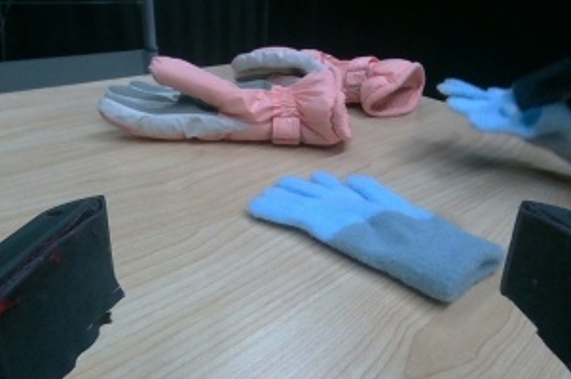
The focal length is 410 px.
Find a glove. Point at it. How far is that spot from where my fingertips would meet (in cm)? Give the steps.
Where the fingertips would meet: pixel (304, 228), depth ≈ 11.4 cm
Glove: pixel (357, 216), depth ≈ 22.9 cm
Forward = object depth − fingertip depth = 22.9 − 11.4 = 11.5 cm
Right of the fingertips ≈ 3.9 cm
Down from the fingertips ≈ 0.1 cm
Straight-line distance = √(forward² + right² + down²) = √(11.5² + 3.9² + 0.1²) = 12.1 cm
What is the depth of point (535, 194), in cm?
29.5
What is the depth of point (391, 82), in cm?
40.8
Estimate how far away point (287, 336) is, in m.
0.170
